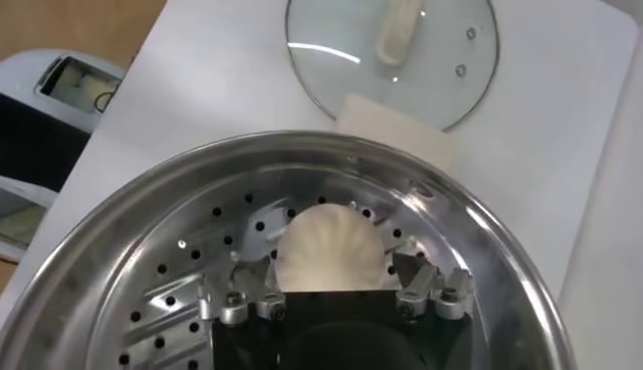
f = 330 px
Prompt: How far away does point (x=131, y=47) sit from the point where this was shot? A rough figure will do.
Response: approximately 105cm

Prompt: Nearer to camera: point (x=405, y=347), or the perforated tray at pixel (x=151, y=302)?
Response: point (x=405, y=347)

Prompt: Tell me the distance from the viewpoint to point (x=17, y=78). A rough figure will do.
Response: approximately 86cm

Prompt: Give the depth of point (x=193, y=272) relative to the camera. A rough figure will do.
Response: approximately 26cm

